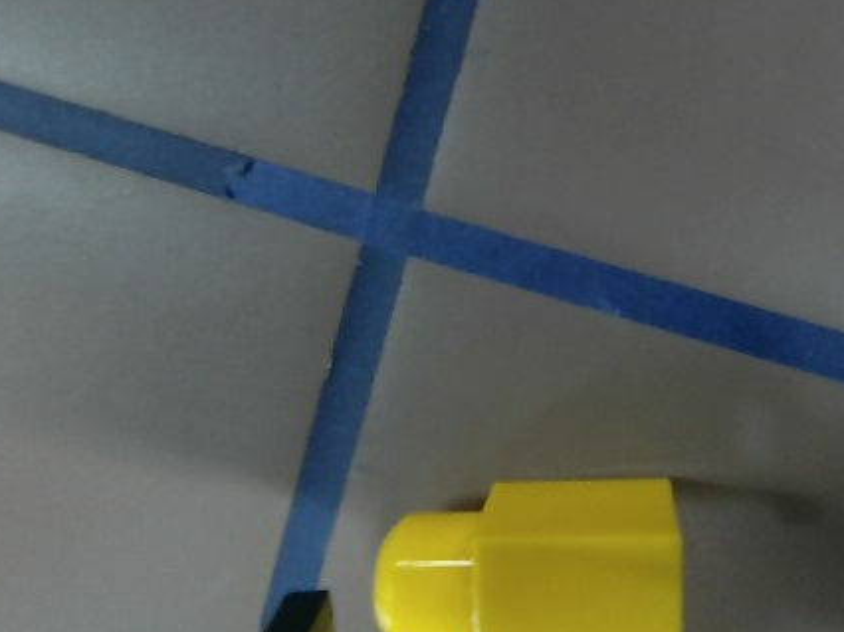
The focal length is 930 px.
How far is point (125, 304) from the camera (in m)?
0.19
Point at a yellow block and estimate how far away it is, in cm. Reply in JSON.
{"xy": [567, 571], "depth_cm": 16.6}
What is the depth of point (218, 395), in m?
0.20
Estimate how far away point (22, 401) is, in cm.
19.7
